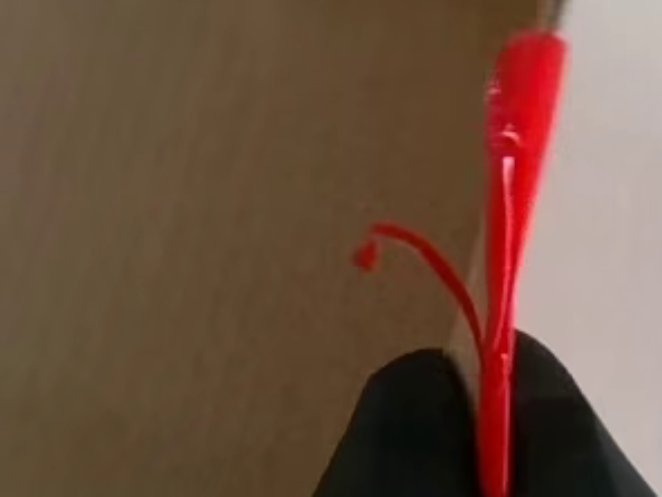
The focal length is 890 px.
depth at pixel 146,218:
0.16 meters
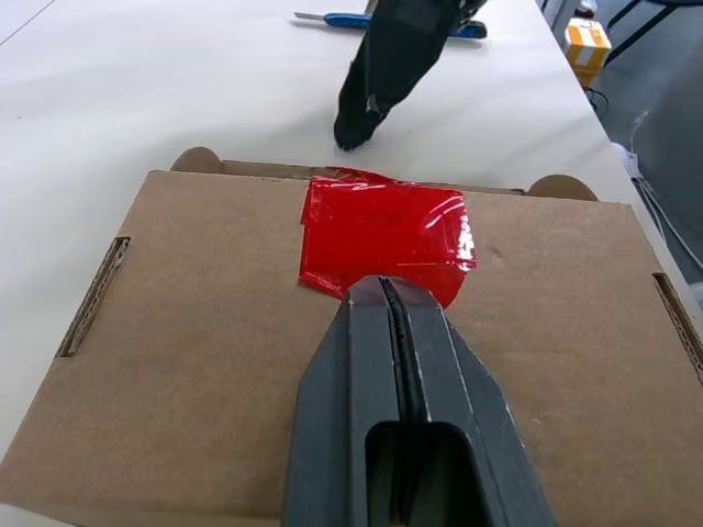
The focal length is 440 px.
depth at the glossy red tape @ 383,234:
0.12 meters
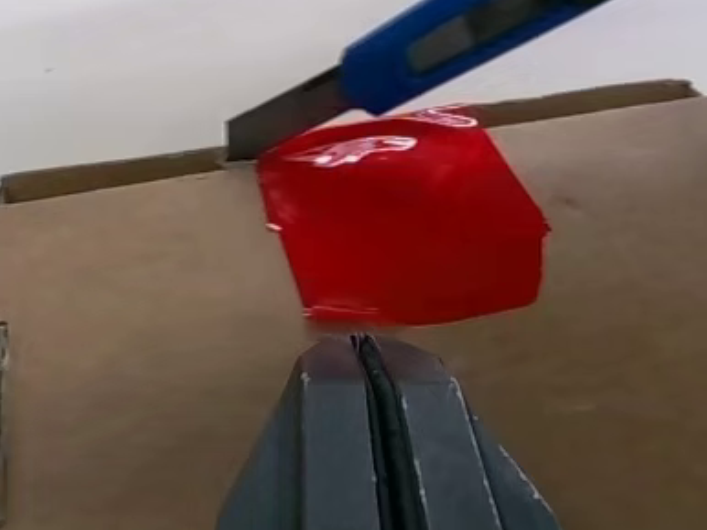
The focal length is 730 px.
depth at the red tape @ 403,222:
0.13 meters
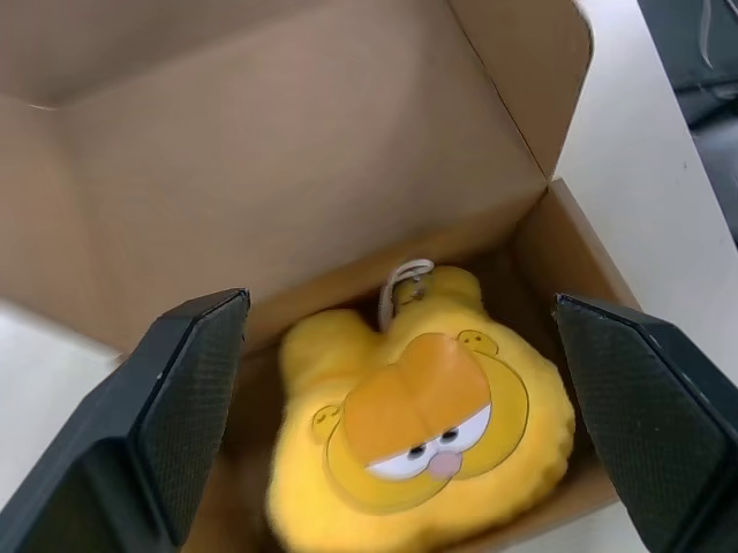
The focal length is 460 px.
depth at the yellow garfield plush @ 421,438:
0.15 meters
